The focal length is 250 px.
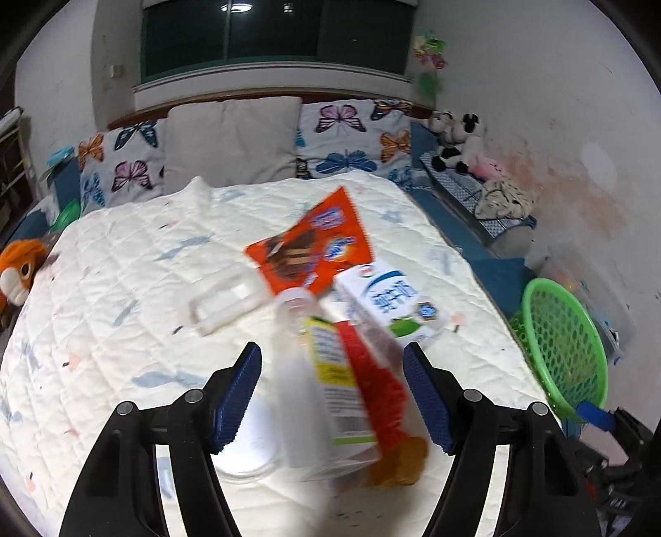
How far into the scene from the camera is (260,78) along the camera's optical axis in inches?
49.96

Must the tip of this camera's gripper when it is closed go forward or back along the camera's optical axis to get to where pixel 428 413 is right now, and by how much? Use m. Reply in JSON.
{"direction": "back", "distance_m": 0.051}

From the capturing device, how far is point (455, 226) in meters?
1.020

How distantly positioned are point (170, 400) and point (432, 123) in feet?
4.838

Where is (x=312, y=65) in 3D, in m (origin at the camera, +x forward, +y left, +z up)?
(1.286, 0.118, 1.488)

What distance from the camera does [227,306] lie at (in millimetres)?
260

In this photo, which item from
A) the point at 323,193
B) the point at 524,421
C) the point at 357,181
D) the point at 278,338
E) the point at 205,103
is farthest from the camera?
the point at 205,103

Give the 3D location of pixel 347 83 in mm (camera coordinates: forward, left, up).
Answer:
(1421, -130, 1420)

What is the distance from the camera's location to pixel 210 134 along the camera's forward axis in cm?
82.1

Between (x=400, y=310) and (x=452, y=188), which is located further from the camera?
(x=452, y=188)

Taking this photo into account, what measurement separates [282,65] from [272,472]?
1.964 meters

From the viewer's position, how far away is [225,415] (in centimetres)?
7.0

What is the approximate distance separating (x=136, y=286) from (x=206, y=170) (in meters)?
0.794

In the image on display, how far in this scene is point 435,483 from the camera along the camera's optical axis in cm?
15.0

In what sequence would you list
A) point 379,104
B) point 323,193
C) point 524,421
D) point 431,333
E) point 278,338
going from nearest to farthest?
point 524,421 → point 431,333 → point 278,338 → point 323,193 → point 379,104

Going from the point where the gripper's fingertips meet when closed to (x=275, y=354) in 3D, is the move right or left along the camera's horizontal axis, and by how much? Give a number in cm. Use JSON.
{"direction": "left", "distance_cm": 5.0}

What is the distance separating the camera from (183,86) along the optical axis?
113.1cm

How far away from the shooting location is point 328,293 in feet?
0.944

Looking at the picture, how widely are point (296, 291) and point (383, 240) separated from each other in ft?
0.616

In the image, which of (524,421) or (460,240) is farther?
(460,240)

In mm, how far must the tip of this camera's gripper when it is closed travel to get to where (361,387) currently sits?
60

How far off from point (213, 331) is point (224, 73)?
71.58 inches

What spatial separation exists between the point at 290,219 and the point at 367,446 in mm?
332

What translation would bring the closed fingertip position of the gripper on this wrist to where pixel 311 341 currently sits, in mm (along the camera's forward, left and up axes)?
(42, 12, -7)

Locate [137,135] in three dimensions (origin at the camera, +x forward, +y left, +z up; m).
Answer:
(0.703, 0.807, 0.614)

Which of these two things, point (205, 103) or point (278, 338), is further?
point (205, 103)

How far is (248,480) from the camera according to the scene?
146mm
